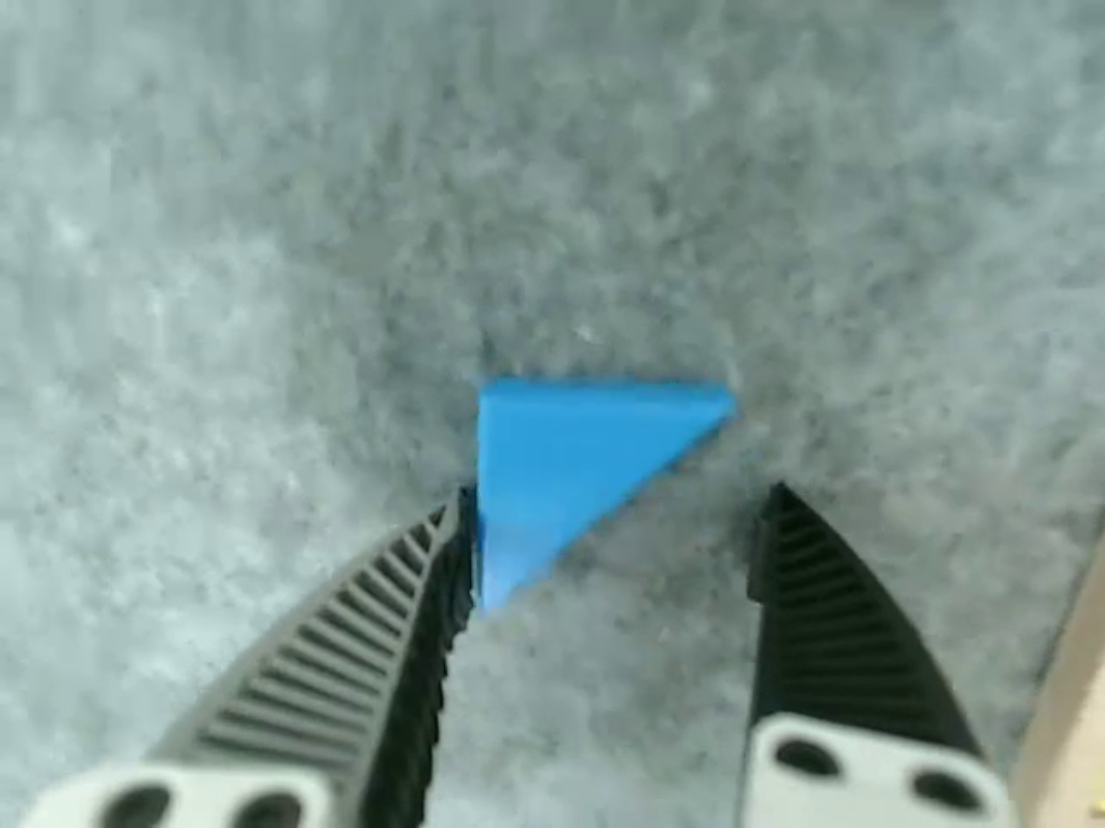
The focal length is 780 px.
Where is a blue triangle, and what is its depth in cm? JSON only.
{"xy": [565, 449], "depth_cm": 10.5}
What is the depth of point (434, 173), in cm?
10.0
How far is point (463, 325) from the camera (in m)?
0.11
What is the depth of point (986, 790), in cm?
6.9
